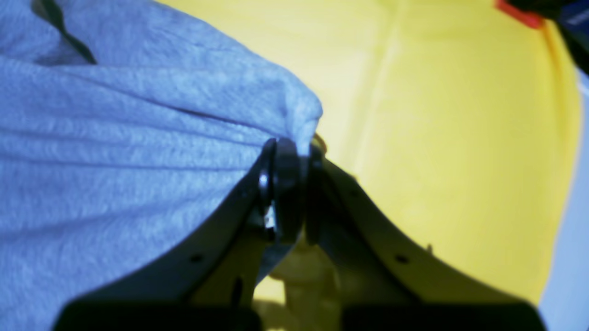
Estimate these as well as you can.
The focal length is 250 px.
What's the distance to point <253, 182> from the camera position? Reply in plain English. Approximately 8.8 centimeters.
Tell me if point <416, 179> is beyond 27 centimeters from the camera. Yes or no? no
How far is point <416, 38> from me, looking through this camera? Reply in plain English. Around 23.3 centimeters.
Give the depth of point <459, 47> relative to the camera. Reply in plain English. The camera is 23.7 centimeters from point <459, 47>.
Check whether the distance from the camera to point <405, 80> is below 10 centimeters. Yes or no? no
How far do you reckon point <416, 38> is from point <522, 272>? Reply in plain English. About 22.7 centimeters.
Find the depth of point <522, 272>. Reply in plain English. Roughly 21.4 centimeters from the viewpoint.
